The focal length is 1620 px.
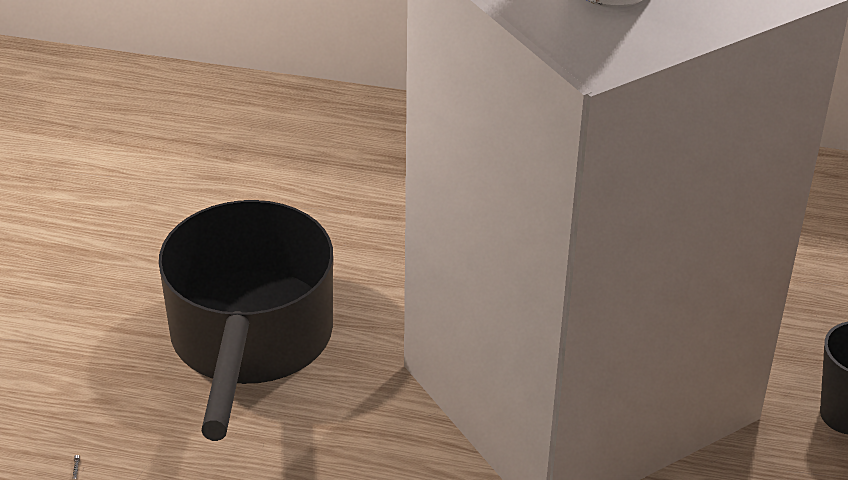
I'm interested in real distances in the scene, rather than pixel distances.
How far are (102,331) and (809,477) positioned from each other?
70.6cm

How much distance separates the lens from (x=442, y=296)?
1.47 m

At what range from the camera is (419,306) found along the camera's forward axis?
1.52 meters

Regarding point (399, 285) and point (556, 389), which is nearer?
point (556, 389)

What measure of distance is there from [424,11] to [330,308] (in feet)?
1.31

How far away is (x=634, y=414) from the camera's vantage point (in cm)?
142.7

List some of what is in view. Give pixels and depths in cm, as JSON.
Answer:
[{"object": "pot", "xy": [246, 277], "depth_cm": 169.5}]

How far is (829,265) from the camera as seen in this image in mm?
1730

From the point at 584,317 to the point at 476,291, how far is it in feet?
0.45

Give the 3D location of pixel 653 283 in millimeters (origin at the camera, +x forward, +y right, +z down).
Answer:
(1326, 187, 36)

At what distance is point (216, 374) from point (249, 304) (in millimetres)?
231

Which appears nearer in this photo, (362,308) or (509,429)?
(509,429)

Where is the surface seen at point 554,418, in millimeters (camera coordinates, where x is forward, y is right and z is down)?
(1367, 110, 150)

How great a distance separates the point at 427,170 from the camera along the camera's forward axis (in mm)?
1408

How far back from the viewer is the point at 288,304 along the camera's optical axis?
1.53 meters

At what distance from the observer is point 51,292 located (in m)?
1.68

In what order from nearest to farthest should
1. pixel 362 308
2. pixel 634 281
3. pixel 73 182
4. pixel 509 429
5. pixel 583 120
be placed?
1. pixel 583 120
2. pixel 634 281
3. pixel 509 429
4. pixel 362 308
5. pixel 73 182

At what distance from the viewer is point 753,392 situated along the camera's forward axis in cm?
152.2
